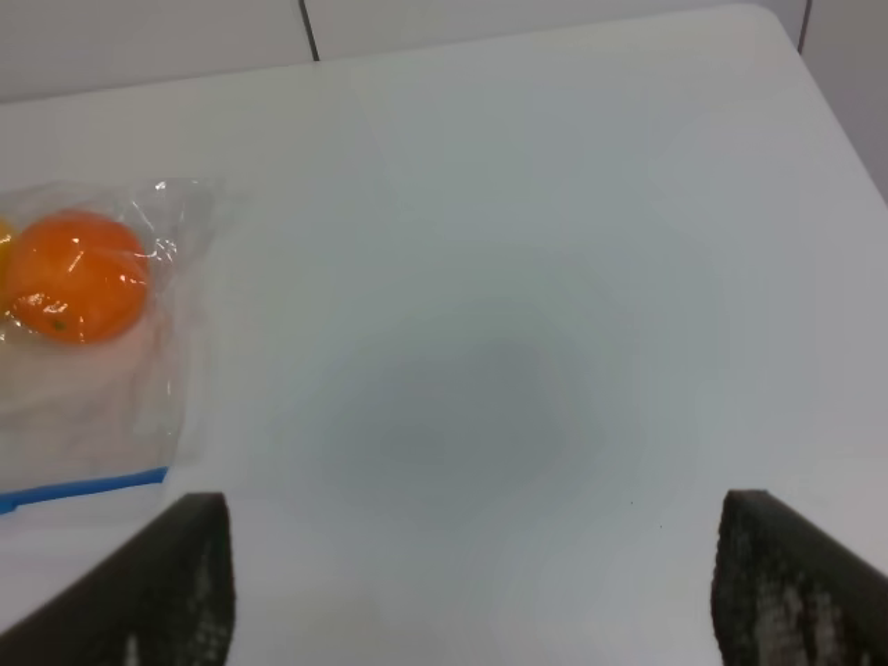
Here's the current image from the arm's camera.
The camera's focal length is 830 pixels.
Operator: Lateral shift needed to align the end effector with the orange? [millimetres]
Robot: left: 203 mm
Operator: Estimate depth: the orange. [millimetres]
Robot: 460 mm
